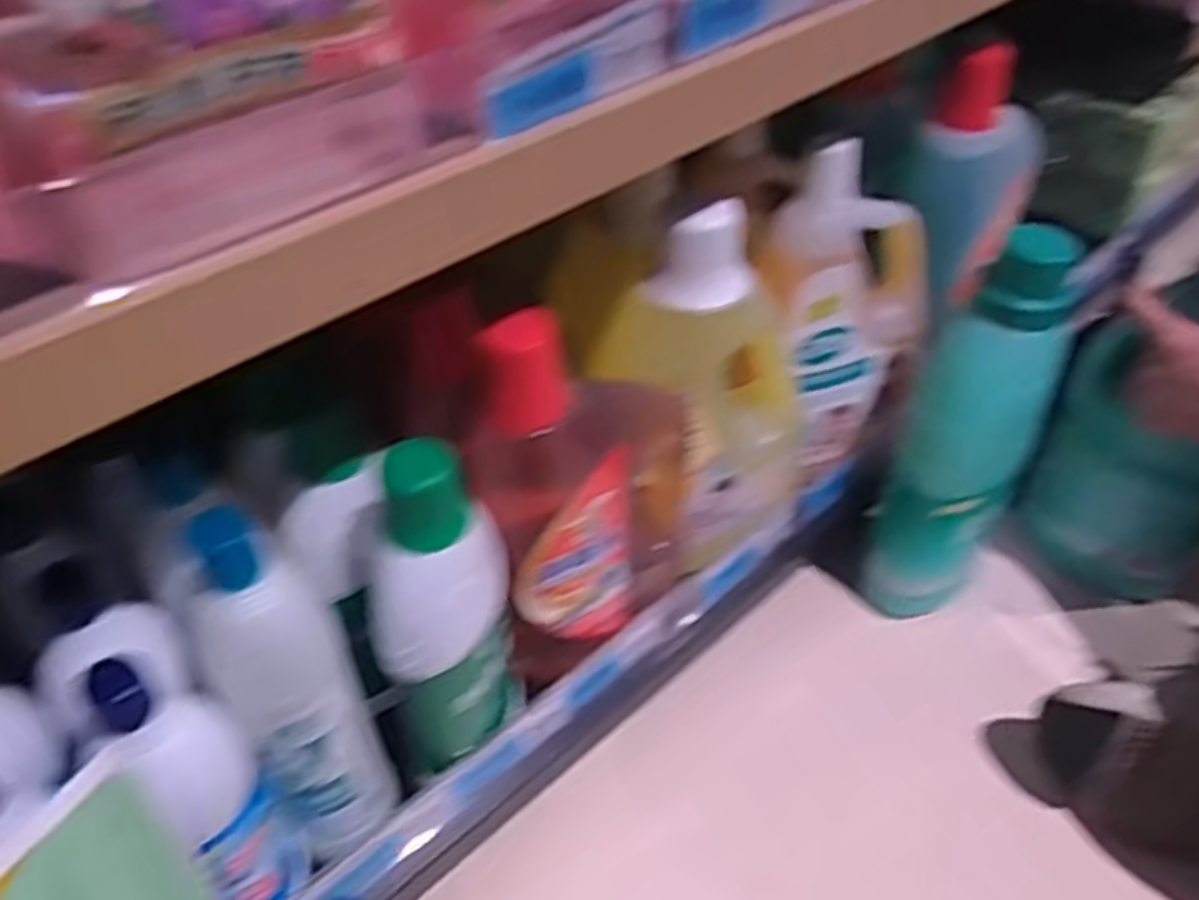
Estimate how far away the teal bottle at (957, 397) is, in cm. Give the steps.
Endpoints: (1058, 227), (887, 615)
Real size: about 31.3 cm
Size in the image = sqrt((1058 - 887)^2 + (615 - 227)^2) = 424 px
Focal length: about 950 px
Distance = focal length * real size / size in the image = 950 * 31.3 / 424 = 70.1 cm
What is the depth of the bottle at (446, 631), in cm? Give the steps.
Endpoints: (422, 436), (459, 761)
Real size: about 18.2 cm
Size in the image = sqrt((459 - 422)^2 + (761 - 436)^2) = 327 px
Distance = focal length * real size / size in the image = 950 * 18.2 / 327 = 52.9 cm
